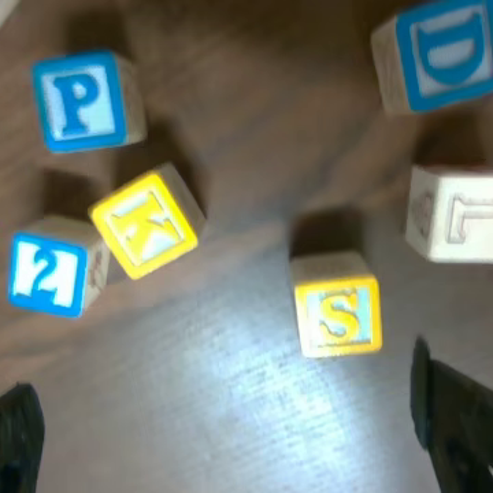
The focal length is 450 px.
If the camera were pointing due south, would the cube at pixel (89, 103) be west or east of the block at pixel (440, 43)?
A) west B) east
B) east
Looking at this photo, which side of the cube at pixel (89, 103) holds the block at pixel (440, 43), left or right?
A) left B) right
B) right
